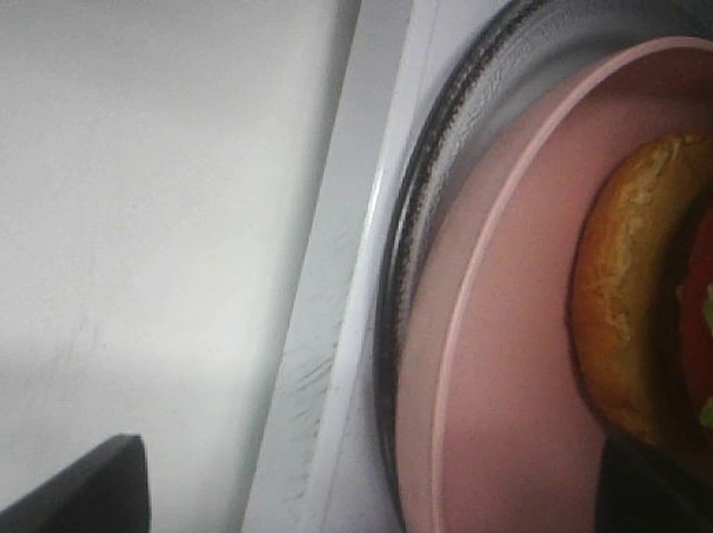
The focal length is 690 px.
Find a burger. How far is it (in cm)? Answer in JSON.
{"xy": [694, 296], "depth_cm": 18.4}
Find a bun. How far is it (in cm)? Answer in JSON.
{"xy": [635, 221], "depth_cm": 20.4}
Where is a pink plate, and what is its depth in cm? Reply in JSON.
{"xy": [501, 440], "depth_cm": 21.2}
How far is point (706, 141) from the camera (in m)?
0.216
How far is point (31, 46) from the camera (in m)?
0.176
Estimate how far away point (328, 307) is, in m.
0.185
